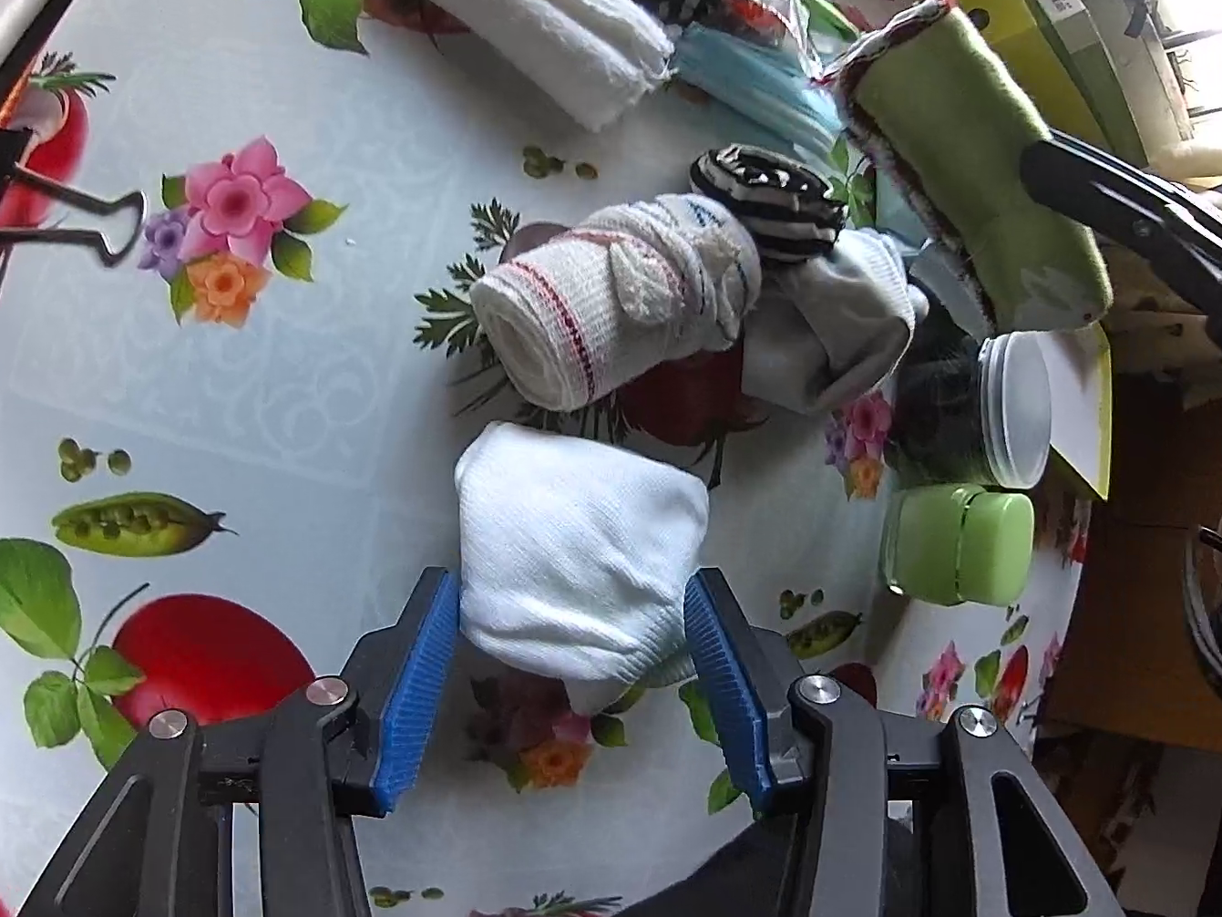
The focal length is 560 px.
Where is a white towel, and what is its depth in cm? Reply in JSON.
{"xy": [578, 537], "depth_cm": 12.3}
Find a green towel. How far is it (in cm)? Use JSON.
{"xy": [927, 97], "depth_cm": 10.4}
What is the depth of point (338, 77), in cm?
13.8
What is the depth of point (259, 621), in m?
0.131
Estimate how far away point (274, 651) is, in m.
0.133
